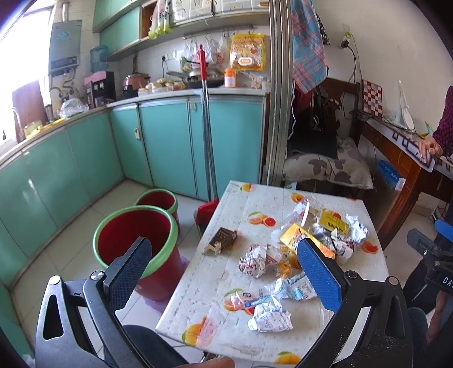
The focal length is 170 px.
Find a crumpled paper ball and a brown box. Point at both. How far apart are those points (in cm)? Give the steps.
Crumpled paper ball: at (269, 318), depth: about 21.4 cm
Brown box: at (222, 240), depth: about 41.4 cm
Difference in the image plane: about 11.0 cm
Depth difference = 41.4 - 21.4 = 20.0 cm
Distance = sqrt(difference in the image plane^2 + depth difference^2) = sqrt(11.0^2 + 20.0^2) = 22.8 cm
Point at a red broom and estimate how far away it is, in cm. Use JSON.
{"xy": [206, 136], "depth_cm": 79.0}
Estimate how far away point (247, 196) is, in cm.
58.5
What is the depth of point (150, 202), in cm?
96.4
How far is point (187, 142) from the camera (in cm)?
102.9
